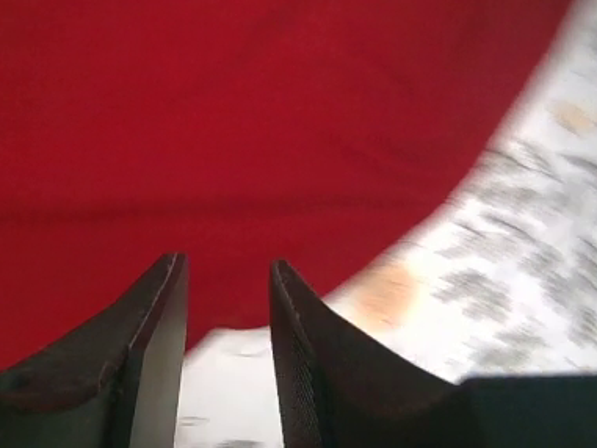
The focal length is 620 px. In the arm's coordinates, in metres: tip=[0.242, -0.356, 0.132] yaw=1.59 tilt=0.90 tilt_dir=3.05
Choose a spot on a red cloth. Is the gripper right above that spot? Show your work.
Red cloth: at (58, 49)
Spot straight below the gripper: (189, 244)
Offset right in the image ≈ -0.054 m
Offset up in the image ≈ 0.081 m
Image right, in the arm's axes = (cos(yaw), sin(yaw)) = (cos(1.59), sin(1.59)) = (-0.019, 1.000)
Image up, in the arm's axes = (-sin(yaw), cos(yaw)) = (-1.000, -0.019)
Move = offset right × image right + offset up × image up = -0.054 × (-0.019, 1.000) + 0.081 × (-1.000, -0.019) = (-0.080, -0.056) m
Goal = tip + move = (0.242, -0.356) + (-0.080, -0.056) = (0.162, -0.412) m
Length of the move = √((-0.080)² + (-0.056)²) = 0.098 m
Lined up (within 0.02 m)? 0.098 ≥ 0.02, so no
